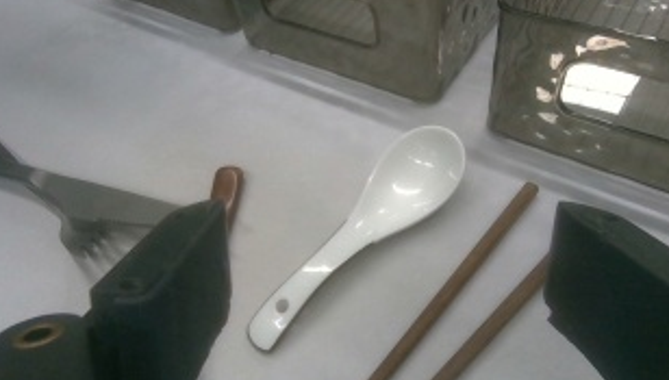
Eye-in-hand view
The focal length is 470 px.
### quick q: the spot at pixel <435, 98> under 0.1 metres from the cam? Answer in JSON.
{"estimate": false}

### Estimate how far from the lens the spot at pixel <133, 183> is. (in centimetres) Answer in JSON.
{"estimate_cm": 27.7}

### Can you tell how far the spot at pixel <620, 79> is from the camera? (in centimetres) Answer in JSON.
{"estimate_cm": 26.1}

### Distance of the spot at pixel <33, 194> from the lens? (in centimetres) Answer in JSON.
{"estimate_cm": 28.4}

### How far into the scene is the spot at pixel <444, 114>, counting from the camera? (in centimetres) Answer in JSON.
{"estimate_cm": 27.3}

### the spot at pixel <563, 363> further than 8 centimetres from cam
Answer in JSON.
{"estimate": true}

